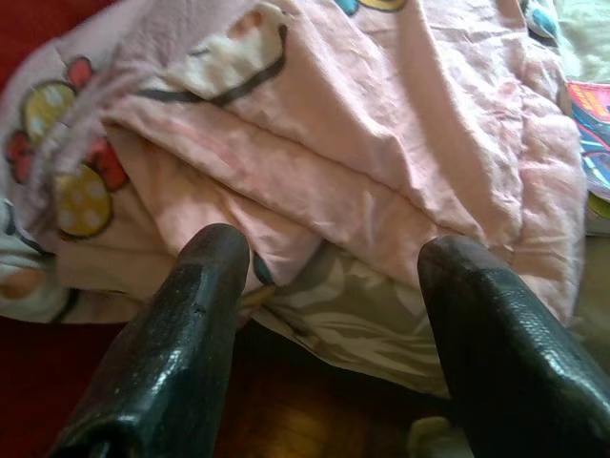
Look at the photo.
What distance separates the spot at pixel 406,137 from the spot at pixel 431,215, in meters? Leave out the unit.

0.061

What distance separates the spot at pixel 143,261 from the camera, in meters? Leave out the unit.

0.322

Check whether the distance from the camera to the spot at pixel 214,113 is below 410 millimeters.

yes

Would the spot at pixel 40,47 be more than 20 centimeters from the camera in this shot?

yes

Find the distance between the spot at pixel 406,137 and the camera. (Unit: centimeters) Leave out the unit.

28.5

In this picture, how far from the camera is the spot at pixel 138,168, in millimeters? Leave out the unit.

300

